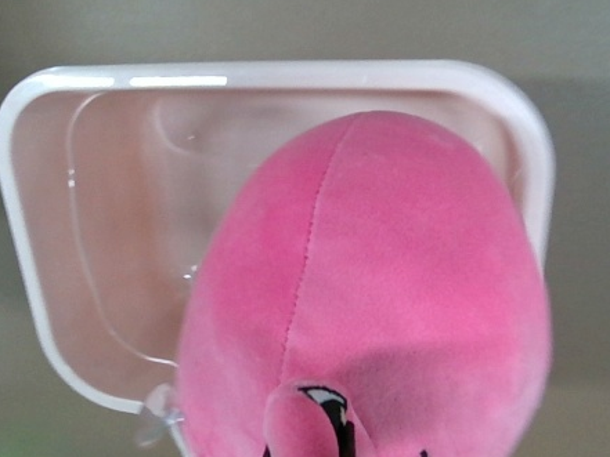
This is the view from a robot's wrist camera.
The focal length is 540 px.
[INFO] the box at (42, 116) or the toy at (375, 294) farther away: The box
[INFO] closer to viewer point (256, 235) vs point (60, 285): Point (256, 235)
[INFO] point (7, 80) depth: 19.4 inches
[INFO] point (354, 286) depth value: 6.4 inches
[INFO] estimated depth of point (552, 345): 16.8 inches
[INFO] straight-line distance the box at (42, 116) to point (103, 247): 4.6 inches
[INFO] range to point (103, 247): 16.8 inches
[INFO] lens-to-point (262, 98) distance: 16.8 inches
